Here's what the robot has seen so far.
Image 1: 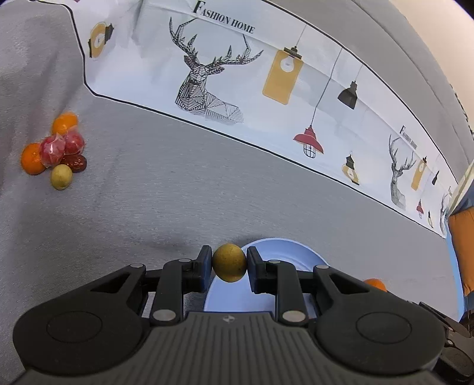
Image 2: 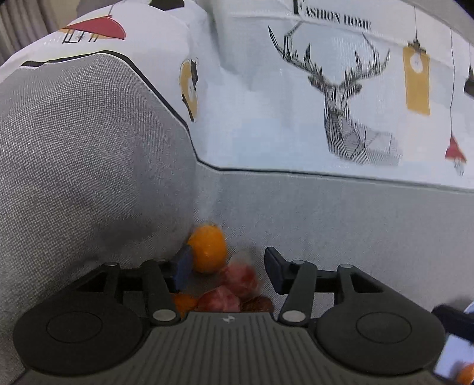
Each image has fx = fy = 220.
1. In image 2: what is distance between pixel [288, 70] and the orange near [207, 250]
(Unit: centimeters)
25.1cm
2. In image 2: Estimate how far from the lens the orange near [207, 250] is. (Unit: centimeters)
16.9cm
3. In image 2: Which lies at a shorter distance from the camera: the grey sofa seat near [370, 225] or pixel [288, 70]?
The grey sofa seat near [370, 225]
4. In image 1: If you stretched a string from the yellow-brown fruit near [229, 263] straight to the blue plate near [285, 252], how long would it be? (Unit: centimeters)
14.8cm
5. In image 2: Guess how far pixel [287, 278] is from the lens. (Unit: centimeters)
9.8cm
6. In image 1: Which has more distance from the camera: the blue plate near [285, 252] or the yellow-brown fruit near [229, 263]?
The blue plate
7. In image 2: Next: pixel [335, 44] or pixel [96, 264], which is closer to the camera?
Pixel [96, 264]
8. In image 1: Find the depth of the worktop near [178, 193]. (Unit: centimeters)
25.7cm
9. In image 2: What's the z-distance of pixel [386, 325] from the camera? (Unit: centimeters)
4.5cm
